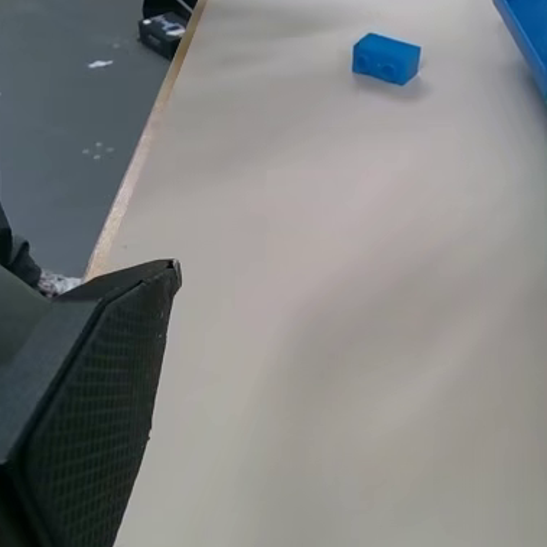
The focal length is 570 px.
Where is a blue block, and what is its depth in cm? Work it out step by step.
Pixel: (387, 58)
Opposite edges: (352, 49), (419, 69)
Span in pixels = √((419 − 352)² + (69 − 49)²) = 70 px
True span ≈ 3.7 cm
Distance from the camera = focal length × true span ÷ span in pixels = 570 × 3.7 ÷ 70 = 30.1 cm
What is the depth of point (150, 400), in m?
0.09
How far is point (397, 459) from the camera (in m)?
0.14
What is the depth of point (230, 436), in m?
0.15
